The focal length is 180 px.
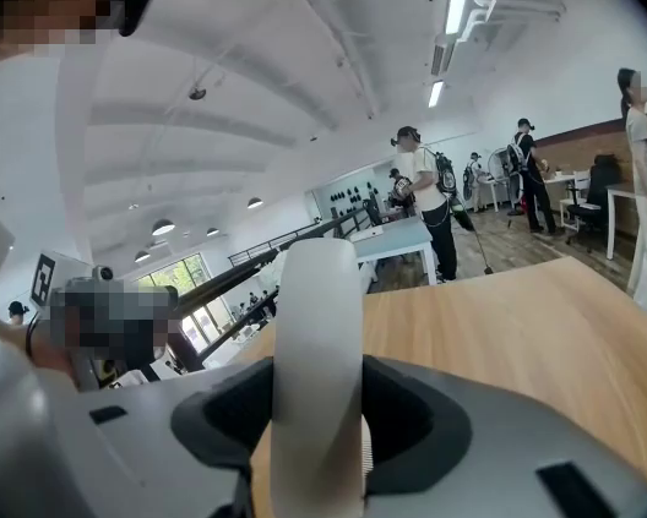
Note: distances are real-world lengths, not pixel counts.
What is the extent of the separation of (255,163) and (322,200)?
263.1 cm

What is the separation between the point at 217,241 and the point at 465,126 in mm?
8922

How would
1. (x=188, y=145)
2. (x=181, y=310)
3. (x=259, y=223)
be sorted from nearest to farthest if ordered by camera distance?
(x=181, y=310) → (x=188, y=145) → (x=259, y=223)

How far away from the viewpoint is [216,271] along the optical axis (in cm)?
677.0

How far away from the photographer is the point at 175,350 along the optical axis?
0.510m

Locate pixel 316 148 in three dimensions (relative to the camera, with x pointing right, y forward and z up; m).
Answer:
(-0.204, 5.543, 3.586)

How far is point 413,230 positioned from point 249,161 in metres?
5.693

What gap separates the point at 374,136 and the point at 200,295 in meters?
5.993

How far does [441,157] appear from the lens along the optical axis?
143.9 centimetres

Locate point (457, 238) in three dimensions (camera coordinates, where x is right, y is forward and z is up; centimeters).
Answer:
(241.1, 291.8, 39.8)

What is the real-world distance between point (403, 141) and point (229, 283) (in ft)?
6.275

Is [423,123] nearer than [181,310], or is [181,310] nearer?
[181,310]

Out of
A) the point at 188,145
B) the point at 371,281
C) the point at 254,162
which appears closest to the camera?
the point at 371,281

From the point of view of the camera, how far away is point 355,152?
17.262ft

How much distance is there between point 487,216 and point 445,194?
323.9cm

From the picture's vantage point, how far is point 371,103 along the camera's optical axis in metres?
3.654

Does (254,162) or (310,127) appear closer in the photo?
(310,127)

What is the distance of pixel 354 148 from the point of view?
5224 millimetres

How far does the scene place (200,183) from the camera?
187.81 inches

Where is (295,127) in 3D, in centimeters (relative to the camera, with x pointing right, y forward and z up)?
(-73.7, 450.4, 362.5)

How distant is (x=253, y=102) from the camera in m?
2.851

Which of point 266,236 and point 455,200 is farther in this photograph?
point 266,236

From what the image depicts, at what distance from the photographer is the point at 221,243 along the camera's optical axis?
6.627 metres
